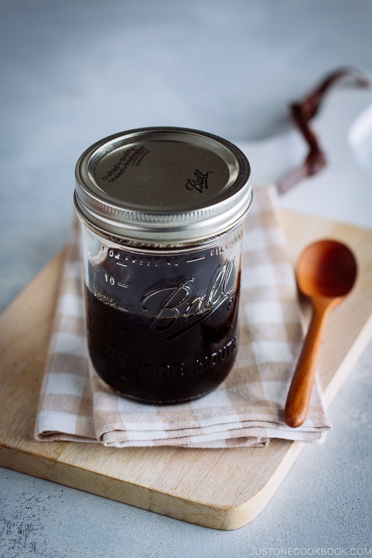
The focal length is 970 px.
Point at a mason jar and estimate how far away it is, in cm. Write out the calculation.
Pixel: (162, 259)
Edges: (162, 127), (162, 402)
Span in pixels = 402 - 127 = 275 px
Actual span ≈ 14.1 cm
Depth = focal length * actual span / span in pixels = 970 * 14.1 / 275 = 49.7 cm
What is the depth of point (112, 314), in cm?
50.5
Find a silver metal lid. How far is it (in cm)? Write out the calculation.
Pixel: (162, 185)
Edges: (77, 185), (250, 185)
Span in pixels = 250 - 77 = 173 px
Actual span ≈ 8.7 cm
Depth = focal length * actual span / span in pixels = 970 * 8.7 / 173 = 48.8 cm
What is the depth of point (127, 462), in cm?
50.9
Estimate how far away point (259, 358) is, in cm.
56.6
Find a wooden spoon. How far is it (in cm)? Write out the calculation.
Pixel: (323, 296)
Edges: (293, 426), (332, 240)
Span in pixels = sqrt((332 - 293)^2 + (426 - 240)^2) = 190 px
Actual span ≈ 12.3 cm
Depth = focal length * actual span / span in pixels = 970 * 12.3 / 190 = 62.8 cm
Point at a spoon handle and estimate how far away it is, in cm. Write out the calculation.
Pixel: (305, 370)
Edges: (291, 427), (322, 304)
Span in pixels = sqrt((322 - 291)^2 + (427 - 304)^2) = 127 px
Actual span ≈ 7.0 cm
Depth = focal length * actual span / span in pixels = 970 * 7.0 / 127 = 53.5 cm
